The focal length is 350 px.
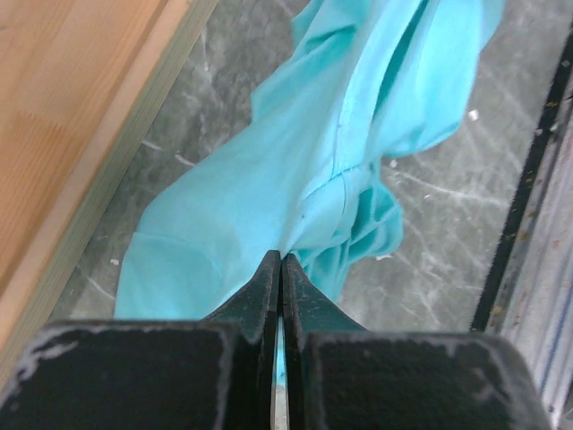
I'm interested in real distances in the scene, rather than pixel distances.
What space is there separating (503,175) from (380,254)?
16.8cm

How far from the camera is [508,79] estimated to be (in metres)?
0.370

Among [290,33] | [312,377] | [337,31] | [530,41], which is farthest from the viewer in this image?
[530,41]

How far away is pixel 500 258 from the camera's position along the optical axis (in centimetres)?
35.9

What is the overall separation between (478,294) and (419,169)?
0.446 ft

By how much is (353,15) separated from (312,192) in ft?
0.591

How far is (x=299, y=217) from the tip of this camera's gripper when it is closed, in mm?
20

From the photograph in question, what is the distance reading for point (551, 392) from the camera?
0.346 m

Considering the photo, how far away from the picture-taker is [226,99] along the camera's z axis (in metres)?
0.314

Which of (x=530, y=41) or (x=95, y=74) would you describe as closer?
(x=95, y=74)

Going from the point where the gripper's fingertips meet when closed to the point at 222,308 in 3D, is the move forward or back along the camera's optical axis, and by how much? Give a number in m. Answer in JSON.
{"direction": "back", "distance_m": 0.061}

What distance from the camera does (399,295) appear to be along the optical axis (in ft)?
1.075

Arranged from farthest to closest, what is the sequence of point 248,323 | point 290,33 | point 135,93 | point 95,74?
1. point 290,33
2. point 95,74
3. point 135,93
4. point 248,323

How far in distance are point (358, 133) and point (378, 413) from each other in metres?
0.153

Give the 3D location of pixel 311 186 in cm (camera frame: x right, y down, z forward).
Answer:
(1.2, -1.4, 16.1)

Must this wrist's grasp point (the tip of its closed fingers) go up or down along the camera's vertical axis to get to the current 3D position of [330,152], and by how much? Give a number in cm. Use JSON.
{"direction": "up", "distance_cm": 4.9}

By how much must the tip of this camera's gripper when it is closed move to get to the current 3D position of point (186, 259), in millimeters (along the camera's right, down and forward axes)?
(-72, 11, 102)

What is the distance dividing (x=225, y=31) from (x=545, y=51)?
34.9 centimetres

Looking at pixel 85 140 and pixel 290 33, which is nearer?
pixel 85 140

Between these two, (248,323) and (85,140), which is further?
(85,140)

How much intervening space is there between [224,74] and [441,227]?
9.89 inches

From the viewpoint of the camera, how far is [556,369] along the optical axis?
0.350 metres

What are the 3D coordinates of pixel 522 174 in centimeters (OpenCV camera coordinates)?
(25.1, -4.6, 36.8)

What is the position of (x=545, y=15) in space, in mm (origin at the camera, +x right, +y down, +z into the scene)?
(289, -224, 386)

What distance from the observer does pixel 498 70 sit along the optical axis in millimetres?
369

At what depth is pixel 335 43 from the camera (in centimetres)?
27.1

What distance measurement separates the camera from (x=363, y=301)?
1.053ft
